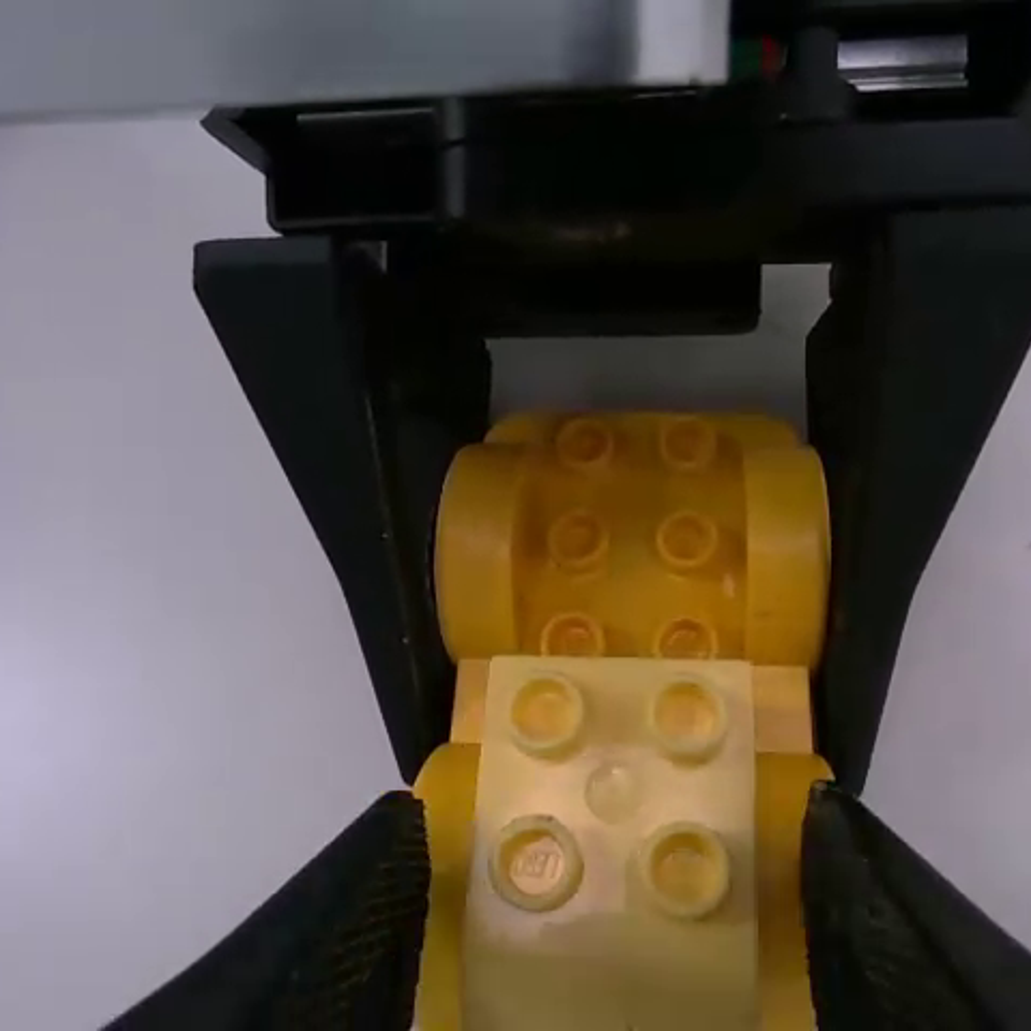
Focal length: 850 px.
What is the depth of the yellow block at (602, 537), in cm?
10.4
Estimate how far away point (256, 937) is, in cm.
6.2
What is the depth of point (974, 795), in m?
0.128
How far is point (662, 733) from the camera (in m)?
0.092
